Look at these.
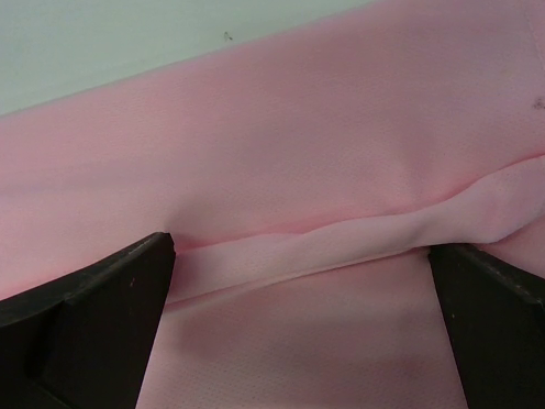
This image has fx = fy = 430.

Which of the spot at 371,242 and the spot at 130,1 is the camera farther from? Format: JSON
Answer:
{"value": "spot at 130,1"}
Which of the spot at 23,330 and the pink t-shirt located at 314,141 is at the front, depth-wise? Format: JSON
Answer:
{"value": "spot at 23,330"}
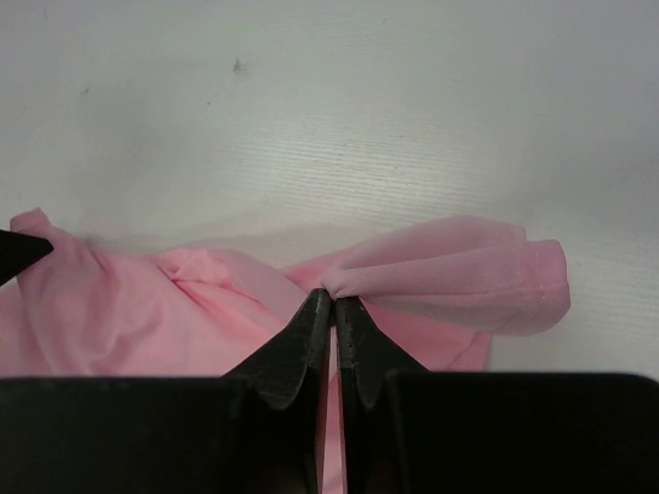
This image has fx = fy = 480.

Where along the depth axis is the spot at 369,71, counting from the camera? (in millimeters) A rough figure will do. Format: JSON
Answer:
{"value_mm": 392}
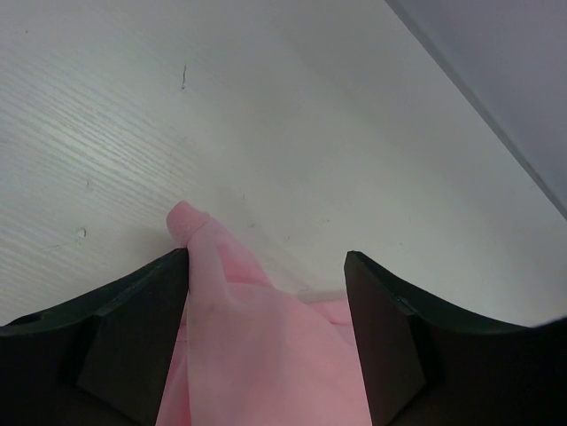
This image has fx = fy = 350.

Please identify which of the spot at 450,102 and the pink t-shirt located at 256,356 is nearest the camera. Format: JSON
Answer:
{"value": "pink t-shirt located at 256,356"}
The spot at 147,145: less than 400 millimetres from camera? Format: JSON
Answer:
{"value": true}
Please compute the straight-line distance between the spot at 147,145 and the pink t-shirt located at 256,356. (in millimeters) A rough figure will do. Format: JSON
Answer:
{"value_mm": 167}
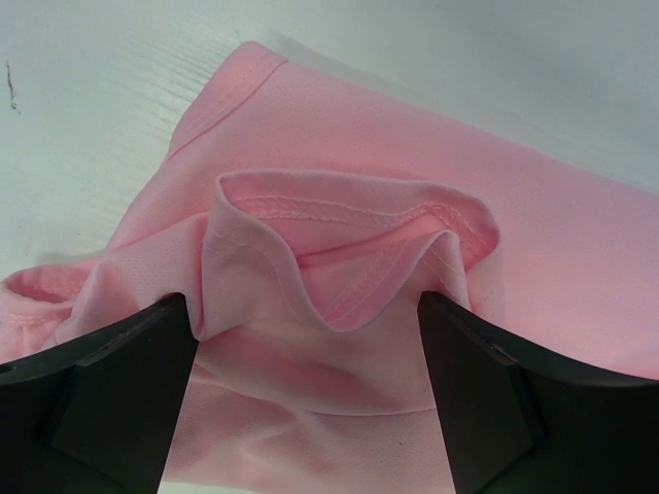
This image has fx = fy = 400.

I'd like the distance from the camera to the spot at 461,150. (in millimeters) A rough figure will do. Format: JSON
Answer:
{"value_mm": 163}
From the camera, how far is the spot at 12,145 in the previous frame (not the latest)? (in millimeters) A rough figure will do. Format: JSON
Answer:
{"value_mm": 181}
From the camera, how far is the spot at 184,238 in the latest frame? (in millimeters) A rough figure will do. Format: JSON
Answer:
{"value_mm": 137}
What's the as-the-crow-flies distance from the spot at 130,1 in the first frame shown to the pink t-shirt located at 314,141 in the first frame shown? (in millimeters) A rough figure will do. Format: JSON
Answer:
{"value_mm": 94}
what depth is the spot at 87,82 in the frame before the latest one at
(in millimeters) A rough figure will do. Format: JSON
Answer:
{"value_mm": 199}
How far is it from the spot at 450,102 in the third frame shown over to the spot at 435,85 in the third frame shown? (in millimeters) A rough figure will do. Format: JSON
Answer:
{"value_mm": 27}
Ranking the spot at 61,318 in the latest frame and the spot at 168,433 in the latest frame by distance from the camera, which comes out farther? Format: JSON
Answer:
{"value": "spot at 61,318 in the latest frame"}
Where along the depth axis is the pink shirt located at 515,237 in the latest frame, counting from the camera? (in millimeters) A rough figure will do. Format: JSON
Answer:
{"value_mm": 167}
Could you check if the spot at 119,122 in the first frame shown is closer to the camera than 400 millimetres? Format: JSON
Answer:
{"value": true}
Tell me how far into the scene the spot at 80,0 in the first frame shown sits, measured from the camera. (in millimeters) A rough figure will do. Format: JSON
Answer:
{"value_mm": 177}
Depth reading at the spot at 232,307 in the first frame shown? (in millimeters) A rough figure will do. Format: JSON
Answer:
{"value_mm": 160}
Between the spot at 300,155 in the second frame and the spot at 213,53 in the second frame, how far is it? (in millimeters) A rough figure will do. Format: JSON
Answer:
{"value_mm": 146}
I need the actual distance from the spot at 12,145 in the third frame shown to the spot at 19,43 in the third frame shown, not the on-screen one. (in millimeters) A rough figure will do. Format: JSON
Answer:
{"value_mm": 56}
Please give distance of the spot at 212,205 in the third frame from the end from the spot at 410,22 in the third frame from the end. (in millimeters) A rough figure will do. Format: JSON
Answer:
{"value_mm": 231}
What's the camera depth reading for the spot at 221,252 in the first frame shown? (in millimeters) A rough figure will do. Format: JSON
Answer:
{"value_mm": 159}
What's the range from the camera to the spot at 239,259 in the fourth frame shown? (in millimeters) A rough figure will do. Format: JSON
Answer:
{"value_mm": 138}
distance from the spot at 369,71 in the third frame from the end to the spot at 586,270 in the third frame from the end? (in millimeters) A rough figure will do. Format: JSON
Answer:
{"value_mm": 227}
